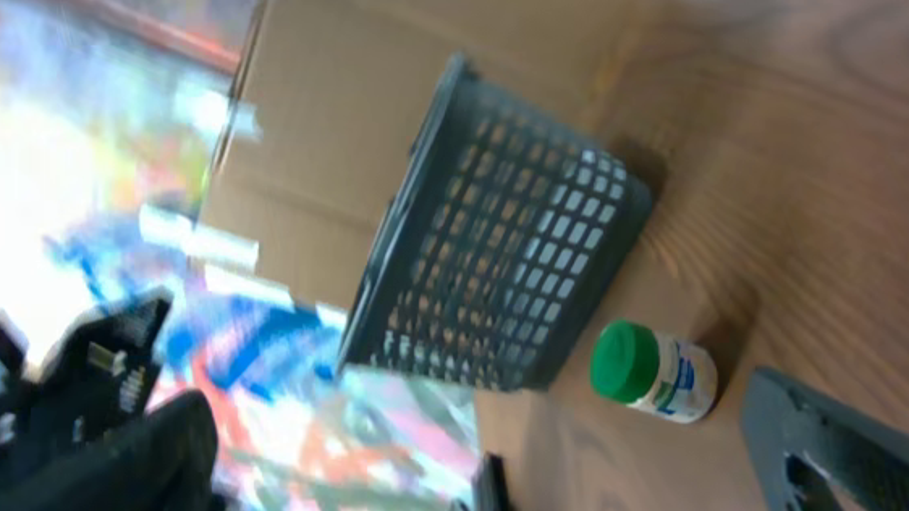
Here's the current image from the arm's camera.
Input: Relative to the grey basket at (x=520, y=209), how far left/right, up/down and forward/back is the green-lidded jar at (x=652, y=371), using the camera's directions? In millimeters, please. Count left and down and forward as positive.
Output: -84, 132, -180
Input: Is the green-lidded jar narrow enough for the robot's fingers, which open to 80 mm? Reply YES or NO.
Output: YES
